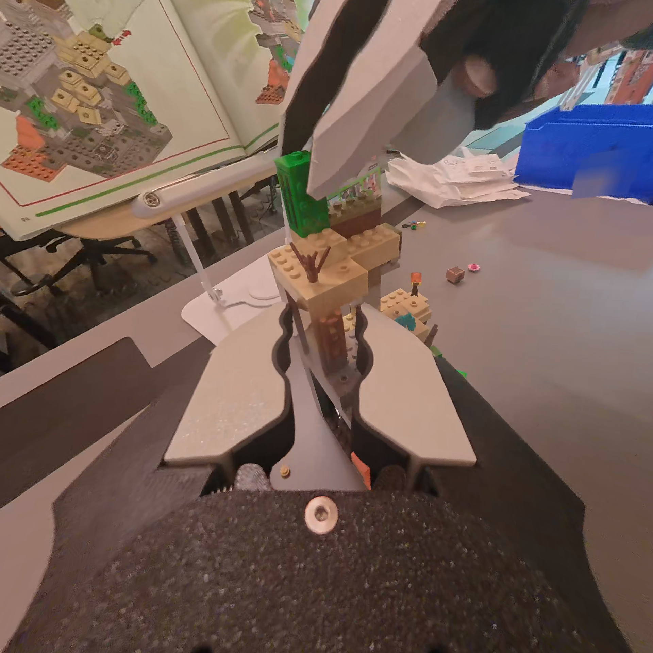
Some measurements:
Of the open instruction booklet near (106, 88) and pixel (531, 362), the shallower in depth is the open instruction booklet near (106, 88).
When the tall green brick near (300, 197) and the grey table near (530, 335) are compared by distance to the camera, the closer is the tall green brick.
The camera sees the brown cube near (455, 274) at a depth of 13.9 inches.
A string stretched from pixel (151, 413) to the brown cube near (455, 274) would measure 14.3 inches.
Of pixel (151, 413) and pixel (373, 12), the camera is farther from pixel (373, 12).
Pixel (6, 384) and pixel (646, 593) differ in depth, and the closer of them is pixel (646, 593).
